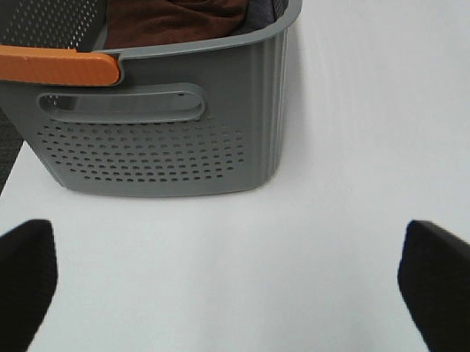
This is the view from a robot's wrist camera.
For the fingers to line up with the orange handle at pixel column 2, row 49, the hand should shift 14.2cm to the left.
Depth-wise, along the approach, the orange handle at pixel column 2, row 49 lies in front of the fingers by 18.2cm.
